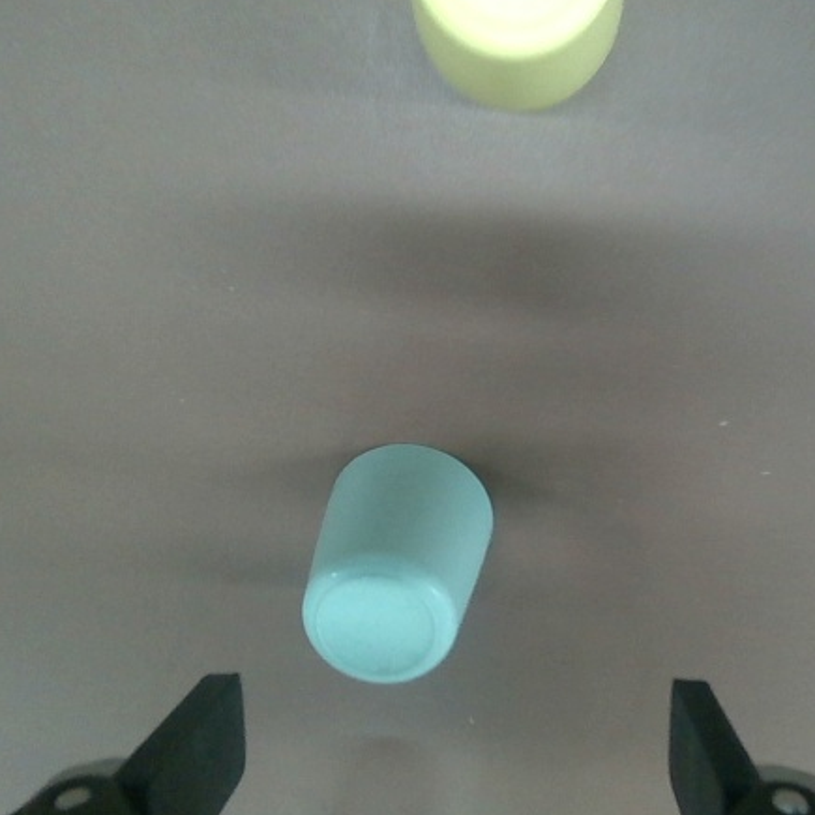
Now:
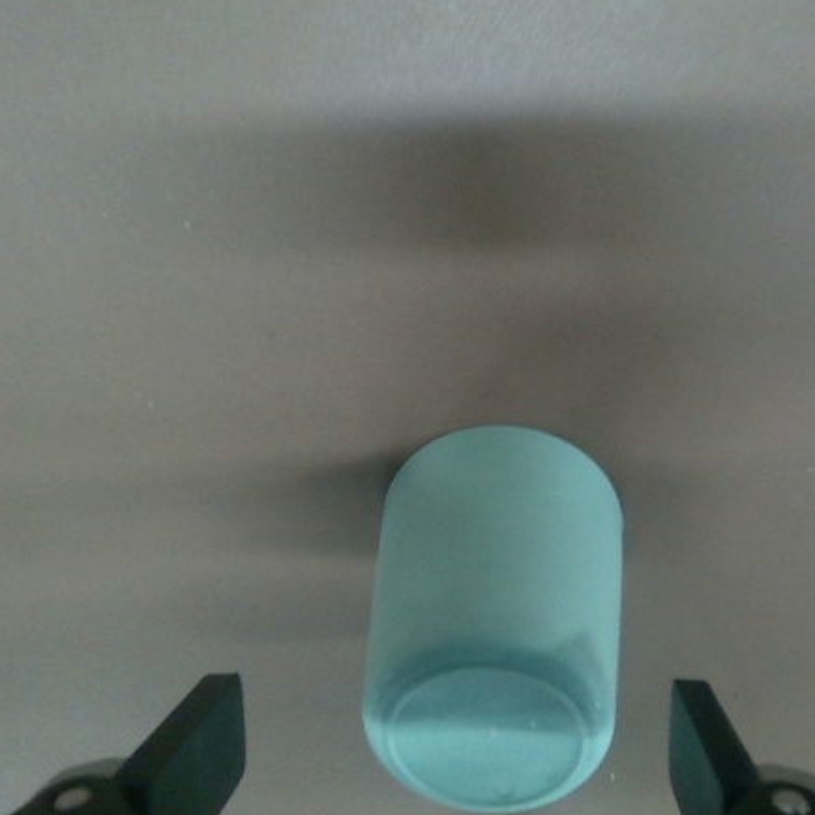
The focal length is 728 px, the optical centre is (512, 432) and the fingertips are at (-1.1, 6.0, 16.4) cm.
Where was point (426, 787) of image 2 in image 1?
[333, 656]
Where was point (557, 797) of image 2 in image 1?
[416, 674]
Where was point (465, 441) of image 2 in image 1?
[393, 452]
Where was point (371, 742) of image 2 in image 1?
[304, 619]
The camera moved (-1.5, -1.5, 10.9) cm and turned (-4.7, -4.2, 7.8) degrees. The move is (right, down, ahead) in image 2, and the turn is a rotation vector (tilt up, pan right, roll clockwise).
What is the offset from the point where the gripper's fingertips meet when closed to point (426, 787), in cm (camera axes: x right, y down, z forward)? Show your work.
Match in image 1: (333, 656)
Lens distortion: small
Without the rotation = (333, 656) rotated by (4.7, 4.2, -7.8) degrees = (419, 607)
Parallax in y = 607 − 787 = -180 px
Pixels from centre = 607 − 432 = 175 px
Depth = (focal length × move down − pixels from centre × move ahead) / parallax = (728 × (-1.5) − 175 × 10.9) / (-180) = (-1092 − 1907.5) / (-180) = -2999.5 / (-180) = 16.7 cm
Right of the camera = (x − centre x) × depth / focal length = (426 − 512) × 16.7 / 728 = -2.0 cm
Down from the camera = (y − centre y) × depth / focal length = (787 − 432) × 16.7 / 728 = 8.1 cm
From the fingertips = (right, down, depth) − fingertips = (-2.0, 8.1, 16.7) − (-1.1, 6.0, 16.4) = (-0.9, 2.1, 0.3) cm
Between the fingers? no
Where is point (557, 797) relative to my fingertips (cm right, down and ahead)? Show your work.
Match in image 1: (416, 674)
Lens distortion: small
Without the rotation = (416, 674) rotated by (4.7, 4.2, -7.8) degrees = (500, 615)
Parallax in y = 615 − 797 = -182 px
Pixels from centre = 615 − 432 = 183 px
Depth = (focal length × move down − pixels from centre × move ahead) / parallax = (728 × (-1.5) − 183 × 10.9) / (-182) = (-1092 − 1994.7) / (-182) = -3086.7 / (-182) = 17.0 cm
Right of the camera = (x − centre x) × depth / focal length = (557 − 512) × 17.0 / 728 = 1.1 cm
Down from the camera = (y − centre y) × depth / focal length = (797 − 432) × 17.0 / 728 = 8.5 cm
From the fingertips = (right, down, depth) − fingertips = (1.1, 8.5, 17.0) − (-1.1, 6.0, 16.4) = (2.2, 2.5, 0.6) cm
Between the fingers? no
